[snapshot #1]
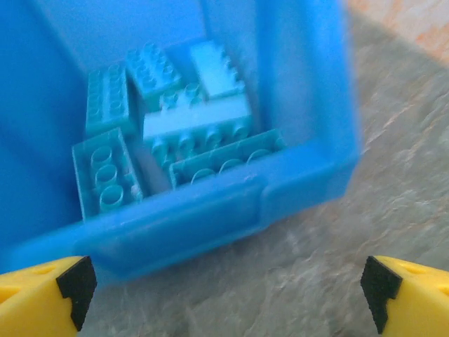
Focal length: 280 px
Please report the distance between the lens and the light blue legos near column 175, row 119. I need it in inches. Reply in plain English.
Its depth is about 6.5 inches.
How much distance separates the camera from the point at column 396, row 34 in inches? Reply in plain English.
Looks like 9.5 inches.
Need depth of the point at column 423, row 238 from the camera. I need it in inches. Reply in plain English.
Maybe 5.4 inches.
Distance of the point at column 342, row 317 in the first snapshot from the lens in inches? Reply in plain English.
Approximately 4.8 inches.
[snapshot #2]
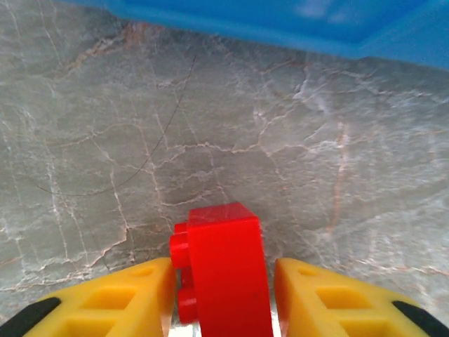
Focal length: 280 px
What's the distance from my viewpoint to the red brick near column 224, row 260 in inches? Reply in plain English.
It's about 2.8 inches away.
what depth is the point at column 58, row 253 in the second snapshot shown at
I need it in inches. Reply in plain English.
Looks like 3.8 inches.
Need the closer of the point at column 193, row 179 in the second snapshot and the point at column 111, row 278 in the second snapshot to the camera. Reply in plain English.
The closer one is the point at column 111, row 278 in the second snapshot.
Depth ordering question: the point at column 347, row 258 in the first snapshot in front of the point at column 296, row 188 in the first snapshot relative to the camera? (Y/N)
N.
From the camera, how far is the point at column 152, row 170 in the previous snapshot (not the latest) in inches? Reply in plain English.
The point at column 152, row 170 in the previous snapshot (not the latest) sits about 7.2 inches away.
